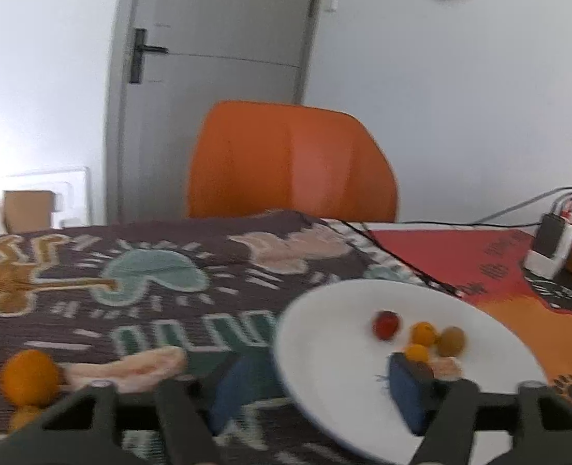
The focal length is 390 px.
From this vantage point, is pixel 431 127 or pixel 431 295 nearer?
pixel 431 295

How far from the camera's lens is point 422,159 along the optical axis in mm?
1091

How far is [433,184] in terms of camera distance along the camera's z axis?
105.5 cm

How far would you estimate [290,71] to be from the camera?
168.0 cm

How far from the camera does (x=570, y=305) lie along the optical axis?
17.28 inches

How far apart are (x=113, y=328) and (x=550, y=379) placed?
15.70 inches

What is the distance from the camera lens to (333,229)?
21.00 inches

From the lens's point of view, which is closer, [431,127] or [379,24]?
[431,127]

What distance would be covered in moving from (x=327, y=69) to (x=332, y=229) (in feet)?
4.068

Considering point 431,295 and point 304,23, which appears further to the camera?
point 304,23

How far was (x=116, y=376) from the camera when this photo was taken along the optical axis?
219 mm

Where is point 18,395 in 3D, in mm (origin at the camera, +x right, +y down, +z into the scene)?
(-167, 93, 178)

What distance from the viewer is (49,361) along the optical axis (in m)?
0.204

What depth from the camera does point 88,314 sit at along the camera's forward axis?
0.970ft

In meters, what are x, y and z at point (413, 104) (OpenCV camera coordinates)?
(0.386, -0.404, 1.108)

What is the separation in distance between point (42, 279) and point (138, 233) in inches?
5.79

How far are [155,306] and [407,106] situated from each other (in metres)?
1.057

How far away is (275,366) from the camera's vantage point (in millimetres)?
269

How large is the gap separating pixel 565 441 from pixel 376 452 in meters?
0.136

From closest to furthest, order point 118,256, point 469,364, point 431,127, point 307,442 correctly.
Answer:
point 307,442, point 469,364, point 118,256, point 431,127

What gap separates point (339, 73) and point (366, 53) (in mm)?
186

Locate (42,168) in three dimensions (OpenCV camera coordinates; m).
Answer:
(-1.028, -0.293, 1.375)

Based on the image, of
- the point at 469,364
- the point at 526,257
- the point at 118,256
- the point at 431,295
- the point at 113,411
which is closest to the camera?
the point at 113,411
